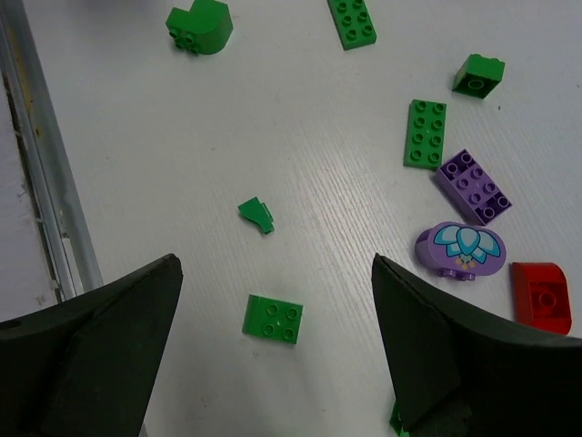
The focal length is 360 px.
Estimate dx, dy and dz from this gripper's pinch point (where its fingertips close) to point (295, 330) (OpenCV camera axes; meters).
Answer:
(0.009, 0.069, 0.138)

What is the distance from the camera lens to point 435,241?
0.286 m

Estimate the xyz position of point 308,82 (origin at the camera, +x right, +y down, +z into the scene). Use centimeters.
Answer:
(1.7, -13.8, 34.8)

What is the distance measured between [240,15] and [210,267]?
0.844 feet

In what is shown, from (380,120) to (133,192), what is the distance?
243mm

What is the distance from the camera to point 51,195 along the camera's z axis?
1.103 ft

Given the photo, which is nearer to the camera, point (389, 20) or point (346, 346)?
point (346, 346)

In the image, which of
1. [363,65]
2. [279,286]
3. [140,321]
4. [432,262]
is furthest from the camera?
[363,65]

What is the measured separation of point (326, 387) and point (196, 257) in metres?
0.157

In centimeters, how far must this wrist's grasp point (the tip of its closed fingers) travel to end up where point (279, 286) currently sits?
16.7

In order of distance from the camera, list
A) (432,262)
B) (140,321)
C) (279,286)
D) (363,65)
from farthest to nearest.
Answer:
(363,65) → (279,286) → (432,262) → (140,321)

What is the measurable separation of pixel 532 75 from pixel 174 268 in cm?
38.3

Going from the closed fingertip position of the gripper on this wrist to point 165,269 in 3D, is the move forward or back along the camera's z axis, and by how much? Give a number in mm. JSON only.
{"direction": "back", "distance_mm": 19}

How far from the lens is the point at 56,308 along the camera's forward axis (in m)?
0.087

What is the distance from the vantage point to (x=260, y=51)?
1.166 feet

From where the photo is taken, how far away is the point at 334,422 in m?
0.291

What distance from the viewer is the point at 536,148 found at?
12.99 inches

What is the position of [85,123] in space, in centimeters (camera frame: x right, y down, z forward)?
(-20.1, -9.8, 34.6)

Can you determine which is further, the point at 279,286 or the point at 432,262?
the point at 279,286

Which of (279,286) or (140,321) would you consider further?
(279,286)

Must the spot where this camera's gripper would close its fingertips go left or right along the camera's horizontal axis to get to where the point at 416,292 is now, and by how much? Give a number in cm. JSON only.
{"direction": "right", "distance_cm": 4.2}

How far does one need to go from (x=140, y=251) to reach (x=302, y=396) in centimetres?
18.9

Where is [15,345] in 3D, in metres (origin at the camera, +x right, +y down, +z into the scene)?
(-0.047, 0.021, 0.060)

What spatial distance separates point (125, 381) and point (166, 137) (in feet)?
0.924

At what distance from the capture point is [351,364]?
0.299m

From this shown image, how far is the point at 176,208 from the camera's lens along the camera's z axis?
0.328 m

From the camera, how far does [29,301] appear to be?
1.018 ft
